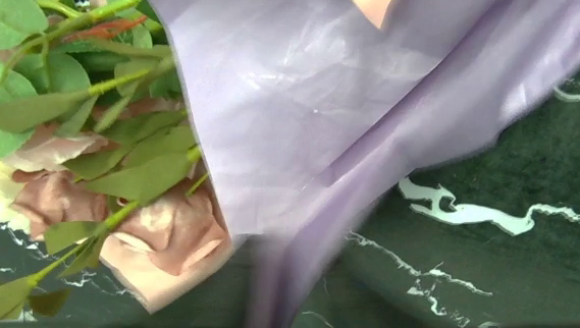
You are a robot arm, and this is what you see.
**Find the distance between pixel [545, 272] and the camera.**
~6.3 inches

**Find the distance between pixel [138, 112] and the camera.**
~6.6 inches

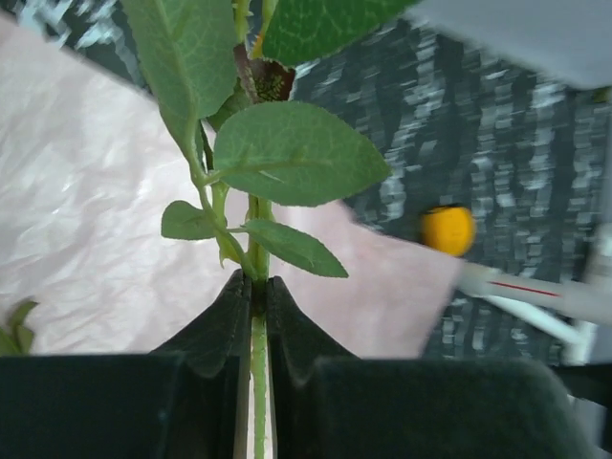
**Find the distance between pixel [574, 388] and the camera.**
~15.2 inches

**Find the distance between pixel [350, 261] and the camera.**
~15.8 inches

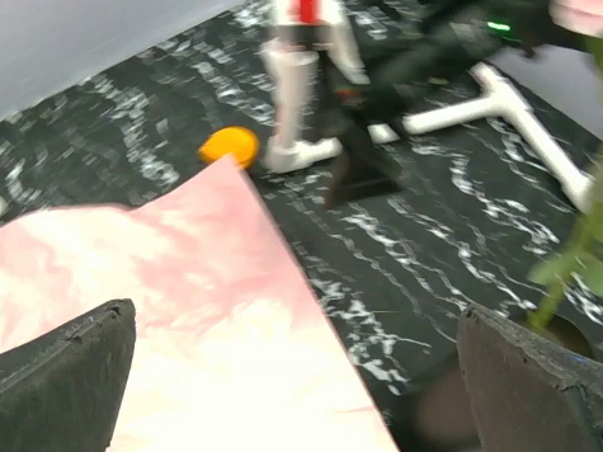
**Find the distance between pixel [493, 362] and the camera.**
~4.8 inches

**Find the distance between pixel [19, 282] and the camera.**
~21.5 inches

